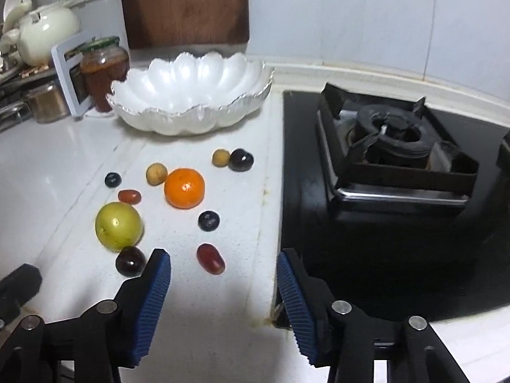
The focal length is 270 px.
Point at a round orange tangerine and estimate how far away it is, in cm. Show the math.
Location: (184, 189)
Edge pixels: (164, 188), (204, 188)
Span in the image = 204 - 164 = 40 px
True span ≈ 4.3 cm
Distance = focal length × true span / span in the image = 270 × 4.3 / 40 = 29.0 cm
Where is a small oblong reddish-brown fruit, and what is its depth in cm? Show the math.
Location: (210, 259)
Edge pixels: (200, 244), (220, 273)
Span in the image = √((220 - 200)² + (273 - 244)²) = 35 px
True span ≈ 3.2 cm
Distance = focal length × true span / span in the image = 270 × 3.2 / 35 = 24.7 cm
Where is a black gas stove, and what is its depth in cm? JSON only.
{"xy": [416, 209], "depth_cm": 25.9}
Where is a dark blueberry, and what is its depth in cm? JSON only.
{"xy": [208, 219], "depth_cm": 26.8}
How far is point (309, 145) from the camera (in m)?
0.37
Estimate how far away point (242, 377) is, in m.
0.16
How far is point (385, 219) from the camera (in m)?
0.26
